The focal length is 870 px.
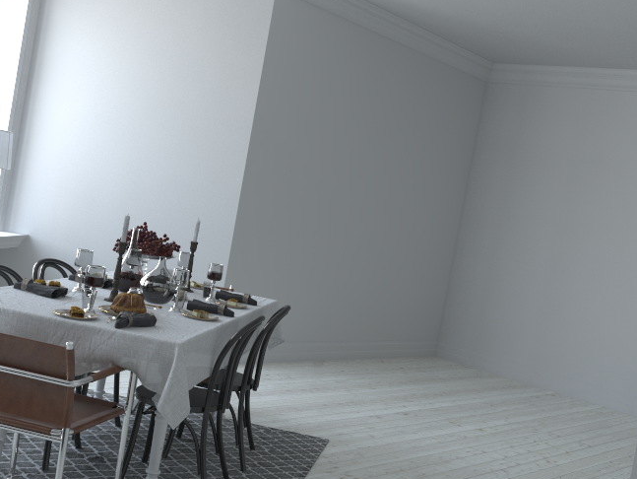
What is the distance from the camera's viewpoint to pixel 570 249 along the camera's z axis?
351 inches

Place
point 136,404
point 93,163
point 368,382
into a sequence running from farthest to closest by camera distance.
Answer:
1. point 368,382
2. point 93,163
3. point 136,404

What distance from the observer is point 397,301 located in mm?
9197

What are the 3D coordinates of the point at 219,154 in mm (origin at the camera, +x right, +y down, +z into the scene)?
(-812, -698, 7253)

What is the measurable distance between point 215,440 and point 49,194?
3.29 meters

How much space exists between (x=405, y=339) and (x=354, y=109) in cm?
267

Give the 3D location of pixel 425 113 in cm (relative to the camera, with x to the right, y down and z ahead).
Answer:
(111, -130, 903)

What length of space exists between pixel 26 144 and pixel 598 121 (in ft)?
18.0

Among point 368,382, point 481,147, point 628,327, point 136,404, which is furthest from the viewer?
point 481,147

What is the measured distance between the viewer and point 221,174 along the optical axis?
286 inches

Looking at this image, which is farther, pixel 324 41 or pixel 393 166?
pixel 393 166

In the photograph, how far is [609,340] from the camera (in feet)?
28.1

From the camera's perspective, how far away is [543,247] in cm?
913

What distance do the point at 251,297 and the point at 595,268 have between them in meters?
4.54

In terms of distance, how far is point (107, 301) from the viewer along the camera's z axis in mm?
4373

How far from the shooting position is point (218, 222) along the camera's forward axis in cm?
730

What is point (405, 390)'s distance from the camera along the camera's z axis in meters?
7.65

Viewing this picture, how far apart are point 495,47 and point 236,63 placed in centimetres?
294

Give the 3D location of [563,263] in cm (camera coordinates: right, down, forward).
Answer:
(256, 25, 896)

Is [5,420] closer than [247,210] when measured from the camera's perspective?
Yes

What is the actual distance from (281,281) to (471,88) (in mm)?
3346

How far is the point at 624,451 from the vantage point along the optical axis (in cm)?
672

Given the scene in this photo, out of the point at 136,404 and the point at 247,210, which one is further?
the point at 247,210
